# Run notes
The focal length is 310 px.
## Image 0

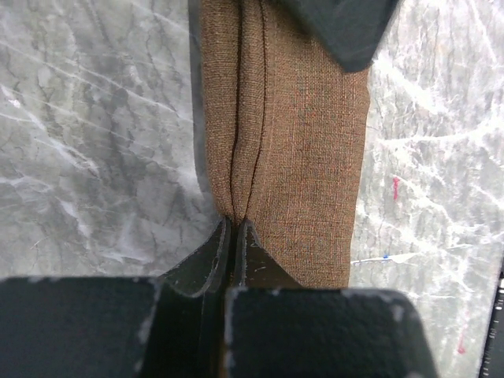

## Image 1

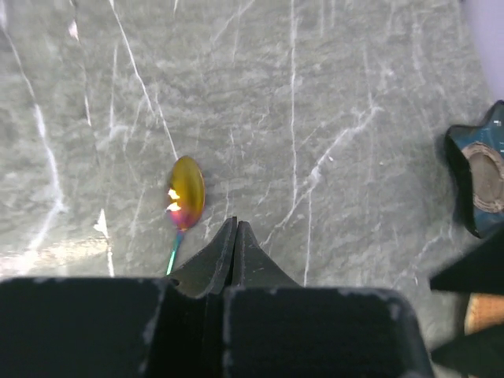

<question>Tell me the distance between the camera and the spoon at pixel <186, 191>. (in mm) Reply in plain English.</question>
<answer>Looks like 294 millimetres.</answer>
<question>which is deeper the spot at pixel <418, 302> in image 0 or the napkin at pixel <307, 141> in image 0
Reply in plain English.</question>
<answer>The spot at pixel <418, 302> in image 0 is further away.</answer>
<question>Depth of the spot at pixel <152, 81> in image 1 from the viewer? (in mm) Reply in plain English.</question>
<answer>Around 321 millimetres.</answer>
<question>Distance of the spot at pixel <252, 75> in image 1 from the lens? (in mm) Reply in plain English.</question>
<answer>I'd estimate 362 millimetres.</answer>
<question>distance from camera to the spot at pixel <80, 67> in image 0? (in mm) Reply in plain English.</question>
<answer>Approximately 123 millimetres.</answer>
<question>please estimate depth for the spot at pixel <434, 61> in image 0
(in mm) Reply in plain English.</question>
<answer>Depth: 188 millimetres.</answer>
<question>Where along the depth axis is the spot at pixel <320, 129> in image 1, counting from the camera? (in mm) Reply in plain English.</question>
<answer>The camera is 379 millimetres from the spot at pixel <320, 129> in image 1.</answer>
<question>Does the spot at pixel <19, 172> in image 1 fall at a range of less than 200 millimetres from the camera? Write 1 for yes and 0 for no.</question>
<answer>0</answer>
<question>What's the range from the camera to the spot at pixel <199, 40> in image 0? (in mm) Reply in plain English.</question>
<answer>About 138 millimetres from the camera.</answer>
